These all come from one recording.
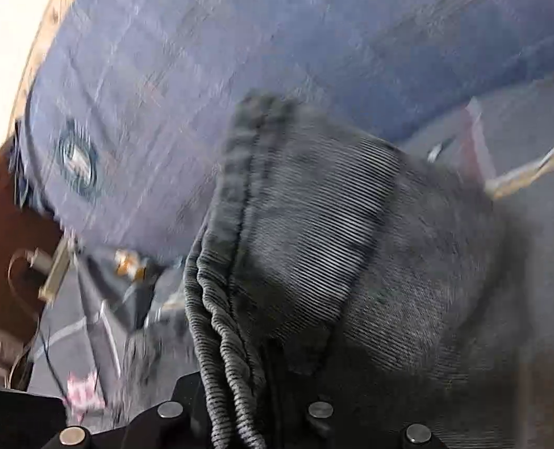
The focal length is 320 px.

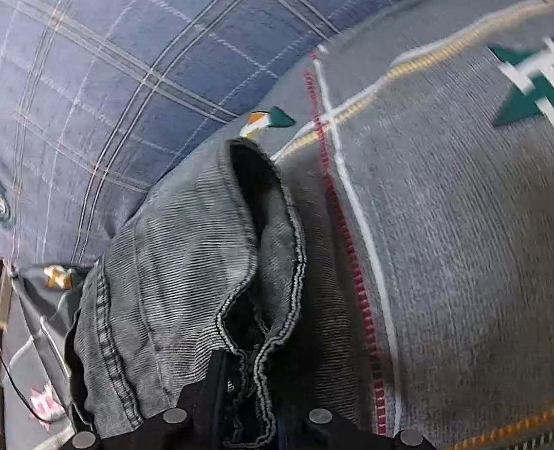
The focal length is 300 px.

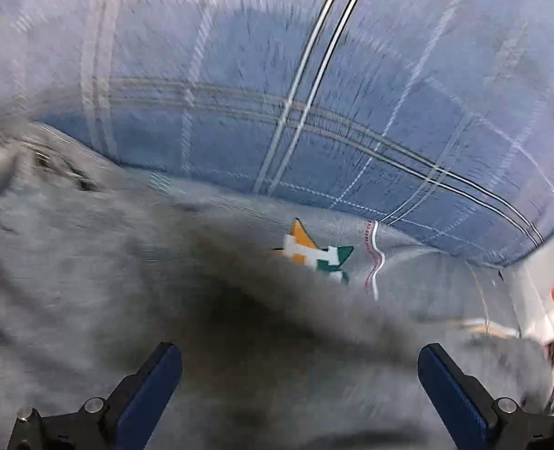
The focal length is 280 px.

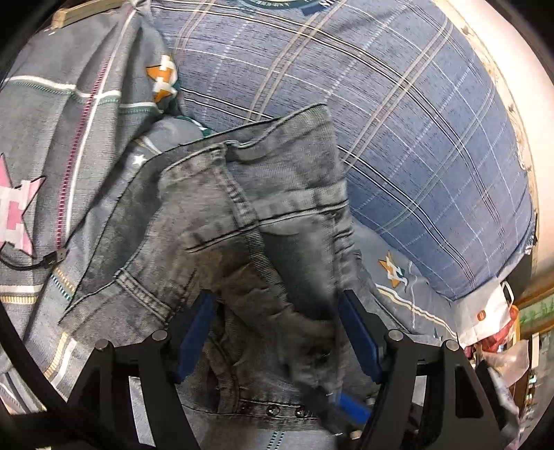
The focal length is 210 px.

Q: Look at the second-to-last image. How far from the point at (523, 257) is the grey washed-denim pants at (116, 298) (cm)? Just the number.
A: 51.1
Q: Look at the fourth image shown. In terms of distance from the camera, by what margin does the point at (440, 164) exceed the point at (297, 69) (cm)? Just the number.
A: 5.1
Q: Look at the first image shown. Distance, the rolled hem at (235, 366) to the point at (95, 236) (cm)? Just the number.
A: 64.6
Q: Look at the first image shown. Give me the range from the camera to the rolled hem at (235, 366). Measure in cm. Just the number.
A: 8.2
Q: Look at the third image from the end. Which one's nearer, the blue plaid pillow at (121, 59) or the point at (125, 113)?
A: blue plaid pillow at (121, 59)
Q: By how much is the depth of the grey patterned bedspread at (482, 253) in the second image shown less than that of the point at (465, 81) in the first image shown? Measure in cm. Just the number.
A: 16.6
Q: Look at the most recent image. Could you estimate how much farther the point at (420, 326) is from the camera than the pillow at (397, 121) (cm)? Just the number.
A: 10.3
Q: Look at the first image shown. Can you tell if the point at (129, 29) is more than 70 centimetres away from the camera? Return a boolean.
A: False
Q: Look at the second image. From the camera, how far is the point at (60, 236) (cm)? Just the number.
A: 44.4
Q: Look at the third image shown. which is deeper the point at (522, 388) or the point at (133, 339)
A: point at (522, 388)
